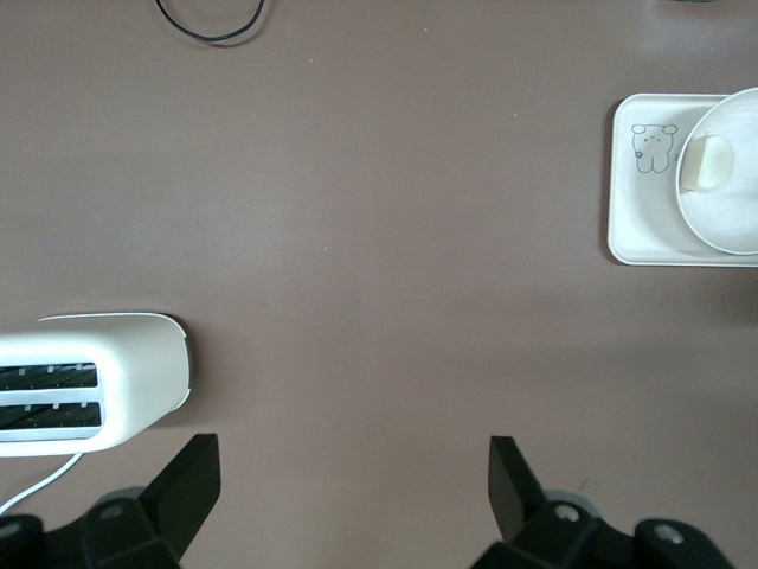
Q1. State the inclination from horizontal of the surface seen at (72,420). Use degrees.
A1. About 69°.

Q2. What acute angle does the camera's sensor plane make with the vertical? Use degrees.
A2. About 86°.

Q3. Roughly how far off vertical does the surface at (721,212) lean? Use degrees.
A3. About 88°.

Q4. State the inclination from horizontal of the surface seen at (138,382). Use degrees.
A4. About 85°.

